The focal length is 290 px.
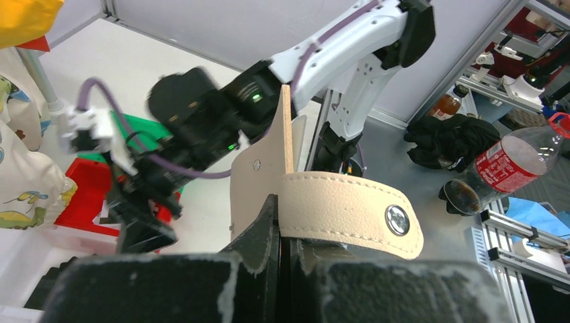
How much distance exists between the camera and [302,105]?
37.1 cm

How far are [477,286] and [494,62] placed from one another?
1544mm

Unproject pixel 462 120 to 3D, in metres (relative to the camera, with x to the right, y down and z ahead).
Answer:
(0.531, -0.128, 0.886)

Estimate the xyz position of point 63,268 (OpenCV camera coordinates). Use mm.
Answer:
(-358, 167, 455)

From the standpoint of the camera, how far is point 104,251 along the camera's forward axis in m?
0.47

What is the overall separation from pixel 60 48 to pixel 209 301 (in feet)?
3.16

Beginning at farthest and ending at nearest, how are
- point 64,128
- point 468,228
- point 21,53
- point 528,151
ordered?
1. point 468,228
2. point 528,151
3. point 21,53
4. point 64,128

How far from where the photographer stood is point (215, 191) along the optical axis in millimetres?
623

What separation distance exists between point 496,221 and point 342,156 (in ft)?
1.56

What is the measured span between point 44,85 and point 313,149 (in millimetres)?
587

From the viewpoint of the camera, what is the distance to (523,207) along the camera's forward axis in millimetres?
1942

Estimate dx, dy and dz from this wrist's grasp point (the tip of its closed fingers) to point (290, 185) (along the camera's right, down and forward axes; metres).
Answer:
(0.002, -0.011, -0.046)

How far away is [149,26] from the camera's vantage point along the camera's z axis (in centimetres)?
92.3

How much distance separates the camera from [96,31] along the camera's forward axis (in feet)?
2.65

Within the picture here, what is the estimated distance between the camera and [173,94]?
279 millimetres

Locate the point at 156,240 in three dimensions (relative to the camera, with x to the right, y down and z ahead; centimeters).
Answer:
(-15.5, 9.1, 33.7)

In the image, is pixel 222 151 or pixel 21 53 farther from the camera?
pixel 21 53

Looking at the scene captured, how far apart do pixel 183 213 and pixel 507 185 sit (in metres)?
0.69

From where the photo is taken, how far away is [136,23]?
3.037ft

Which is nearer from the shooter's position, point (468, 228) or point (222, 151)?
point (222, 151)

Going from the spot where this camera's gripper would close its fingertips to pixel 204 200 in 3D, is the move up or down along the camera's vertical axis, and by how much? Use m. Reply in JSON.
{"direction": "down", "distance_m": 0.059}

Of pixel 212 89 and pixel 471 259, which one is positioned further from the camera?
pixel 471 259

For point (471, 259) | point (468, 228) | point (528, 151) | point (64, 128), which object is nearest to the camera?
point (64, 128)

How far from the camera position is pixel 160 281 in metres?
0.03

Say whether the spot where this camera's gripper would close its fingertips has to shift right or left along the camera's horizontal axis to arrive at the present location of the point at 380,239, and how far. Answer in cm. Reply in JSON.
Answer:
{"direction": "right", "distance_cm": 2.9}

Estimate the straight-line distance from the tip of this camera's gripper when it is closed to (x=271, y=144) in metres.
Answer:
0.03

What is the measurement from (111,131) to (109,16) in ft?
2.79
